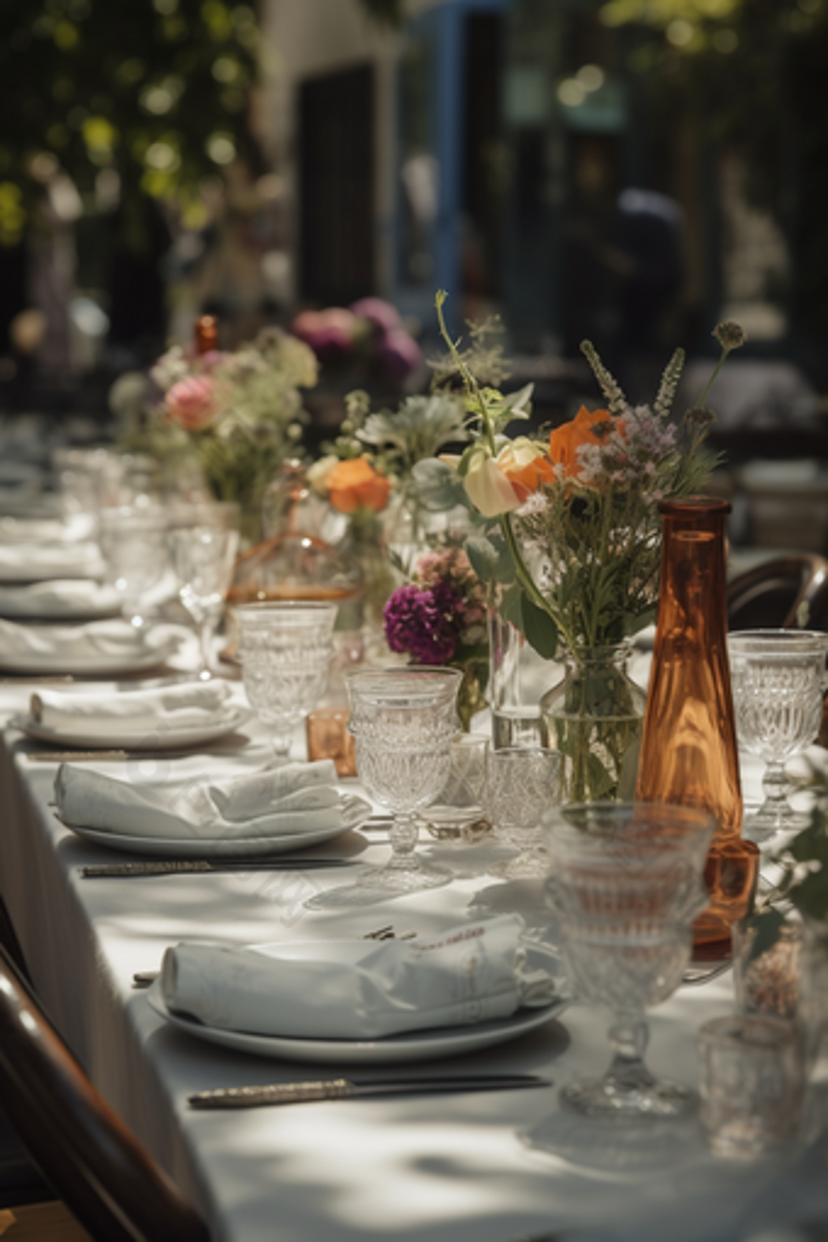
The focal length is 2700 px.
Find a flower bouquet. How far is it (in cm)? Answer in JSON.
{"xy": [578, 544], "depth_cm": 197.0}
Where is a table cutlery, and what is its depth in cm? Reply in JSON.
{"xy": [368, 1089], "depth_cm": 155.3}
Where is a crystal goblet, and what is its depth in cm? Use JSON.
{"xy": [627, 933], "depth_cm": 149.2}
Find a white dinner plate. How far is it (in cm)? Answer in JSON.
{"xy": [376, 1048], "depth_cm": 157.3}
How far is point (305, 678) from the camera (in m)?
2.287
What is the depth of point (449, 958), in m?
1.623
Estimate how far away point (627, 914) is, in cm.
149.0
